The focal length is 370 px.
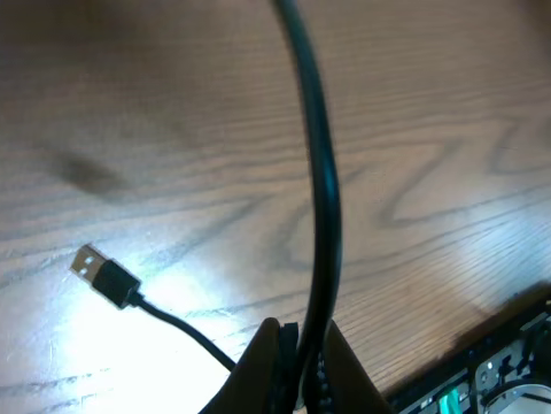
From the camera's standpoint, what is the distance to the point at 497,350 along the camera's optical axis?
34.8 centimetres

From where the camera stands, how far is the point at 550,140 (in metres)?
0.385

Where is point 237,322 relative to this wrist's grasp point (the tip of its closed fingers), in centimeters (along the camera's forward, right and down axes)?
(16.1, -3.1, 4.5)

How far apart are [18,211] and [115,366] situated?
4.06 inches

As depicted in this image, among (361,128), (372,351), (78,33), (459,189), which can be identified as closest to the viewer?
(78,33)

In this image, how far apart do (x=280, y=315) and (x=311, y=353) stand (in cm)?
19.7

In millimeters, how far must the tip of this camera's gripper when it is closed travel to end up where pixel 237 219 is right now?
157

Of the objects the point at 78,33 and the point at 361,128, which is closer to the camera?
the point at 78,33

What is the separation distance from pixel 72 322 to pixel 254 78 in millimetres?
178

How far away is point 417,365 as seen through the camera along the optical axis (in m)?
0.339

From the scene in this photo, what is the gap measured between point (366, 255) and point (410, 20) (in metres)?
0.189

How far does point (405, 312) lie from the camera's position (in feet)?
1.061

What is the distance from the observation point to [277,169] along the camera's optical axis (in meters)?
0.254

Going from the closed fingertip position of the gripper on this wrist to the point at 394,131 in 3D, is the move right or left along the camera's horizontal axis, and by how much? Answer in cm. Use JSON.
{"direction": "right", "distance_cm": 9.0}

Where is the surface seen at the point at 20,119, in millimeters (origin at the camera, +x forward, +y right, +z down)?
(192, -126, -44)

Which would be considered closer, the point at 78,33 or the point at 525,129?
the point at 78,33

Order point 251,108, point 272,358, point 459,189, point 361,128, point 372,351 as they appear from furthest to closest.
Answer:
point 459,189 > point 372,351 > point 361,128 > point 251,108 > point 272,358

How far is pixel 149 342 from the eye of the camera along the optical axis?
233 mm

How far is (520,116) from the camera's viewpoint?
1.174 feet

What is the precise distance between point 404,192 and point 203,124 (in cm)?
17.3

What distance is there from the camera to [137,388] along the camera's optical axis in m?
0.233

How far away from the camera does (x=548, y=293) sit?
42.1 centimetres

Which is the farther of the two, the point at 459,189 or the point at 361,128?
the point at 459,189

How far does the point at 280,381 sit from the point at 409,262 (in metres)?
0.268

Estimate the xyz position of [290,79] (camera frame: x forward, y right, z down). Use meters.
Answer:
(0.249, 0.011, -0.085)

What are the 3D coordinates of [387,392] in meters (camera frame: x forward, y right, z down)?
(0.325, 0.100, 0.166)

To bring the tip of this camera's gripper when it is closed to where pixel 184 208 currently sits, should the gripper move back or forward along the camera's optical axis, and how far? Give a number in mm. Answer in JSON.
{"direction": "forward", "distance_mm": 136}
